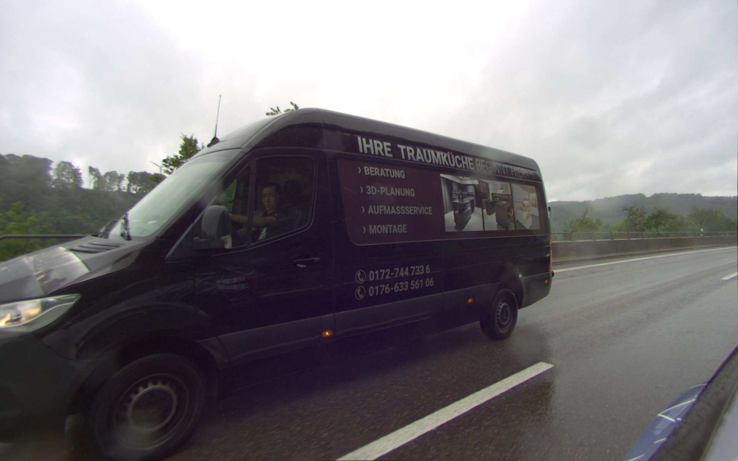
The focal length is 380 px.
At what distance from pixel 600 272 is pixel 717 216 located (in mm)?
59648

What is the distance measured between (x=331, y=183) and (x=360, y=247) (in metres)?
0.68

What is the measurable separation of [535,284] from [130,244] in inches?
203

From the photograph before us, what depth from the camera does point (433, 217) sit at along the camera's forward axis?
4.24 metres

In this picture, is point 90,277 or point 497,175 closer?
point 90,277

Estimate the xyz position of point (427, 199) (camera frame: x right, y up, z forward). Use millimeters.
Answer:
(695, 277, 4195)

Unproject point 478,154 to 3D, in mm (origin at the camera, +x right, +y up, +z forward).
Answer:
(1451, 877, 4839)

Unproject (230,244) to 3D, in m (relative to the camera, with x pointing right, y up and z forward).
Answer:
(-0.95, -0.13, 2.72)

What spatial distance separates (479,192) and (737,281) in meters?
11.1

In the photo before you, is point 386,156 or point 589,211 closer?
point 386,156

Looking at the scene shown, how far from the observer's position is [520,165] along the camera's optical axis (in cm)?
566

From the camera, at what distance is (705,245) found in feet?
96.2

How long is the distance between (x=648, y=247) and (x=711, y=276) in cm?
1342

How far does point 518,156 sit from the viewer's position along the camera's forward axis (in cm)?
561

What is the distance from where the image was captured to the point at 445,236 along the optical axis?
4.36 m

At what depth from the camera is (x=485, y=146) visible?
200 inches

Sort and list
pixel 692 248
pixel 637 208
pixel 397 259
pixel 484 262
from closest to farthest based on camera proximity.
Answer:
1. pixel 397 259
2. pixel 484 262
3. pixel 692 248
4. pixel 637 208

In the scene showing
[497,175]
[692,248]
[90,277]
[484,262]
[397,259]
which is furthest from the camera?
[692,248]

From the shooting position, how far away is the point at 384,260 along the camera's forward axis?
12.2ft

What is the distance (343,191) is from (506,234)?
8.66ft

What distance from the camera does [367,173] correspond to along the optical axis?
3.65 meters

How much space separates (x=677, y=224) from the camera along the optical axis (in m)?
49.6
